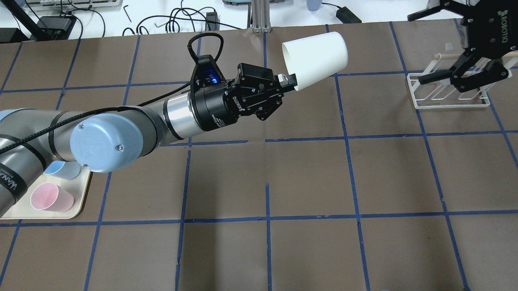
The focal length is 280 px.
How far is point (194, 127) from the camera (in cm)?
47.6
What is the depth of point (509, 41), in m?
0.37
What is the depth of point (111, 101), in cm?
98.2
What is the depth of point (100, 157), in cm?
36.2
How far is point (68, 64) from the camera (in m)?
1.06
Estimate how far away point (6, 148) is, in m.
0.35
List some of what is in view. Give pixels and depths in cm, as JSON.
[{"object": "blue cup on desk", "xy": [313, 5], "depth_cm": 118.0}, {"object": "aluminium frame post", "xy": [261, 9], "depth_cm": 97.1}, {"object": "black power adapter", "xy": [346, 16], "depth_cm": 115.2}]
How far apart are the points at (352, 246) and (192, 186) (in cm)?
47.6
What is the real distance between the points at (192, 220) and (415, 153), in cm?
68.0
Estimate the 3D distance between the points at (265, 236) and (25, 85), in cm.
102.6
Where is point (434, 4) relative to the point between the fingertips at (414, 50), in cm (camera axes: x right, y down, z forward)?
0.6, -4.9, -3.7
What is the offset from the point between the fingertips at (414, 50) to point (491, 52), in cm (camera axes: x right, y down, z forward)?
8.5, 1.4, -3.5
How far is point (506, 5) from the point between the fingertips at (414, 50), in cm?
10.7
